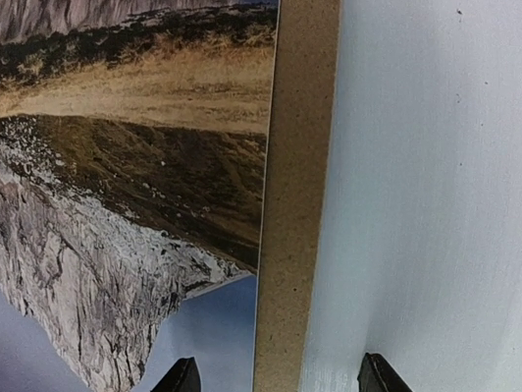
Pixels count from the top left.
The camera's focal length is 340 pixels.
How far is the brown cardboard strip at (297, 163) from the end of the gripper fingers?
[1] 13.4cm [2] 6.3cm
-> [2] 6.3cm
